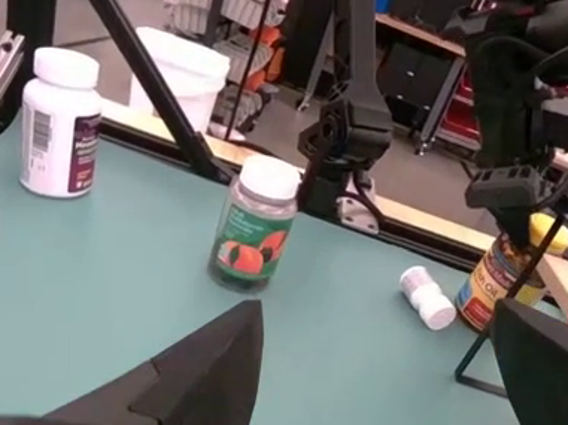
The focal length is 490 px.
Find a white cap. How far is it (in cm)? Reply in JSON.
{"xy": [64, 67], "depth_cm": 41.8}
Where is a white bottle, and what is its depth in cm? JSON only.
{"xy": [61, 97], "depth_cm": 42.3}
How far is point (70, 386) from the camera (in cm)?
30.2
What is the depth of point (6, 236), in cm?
39.4
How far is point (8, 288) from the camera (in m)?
0.35
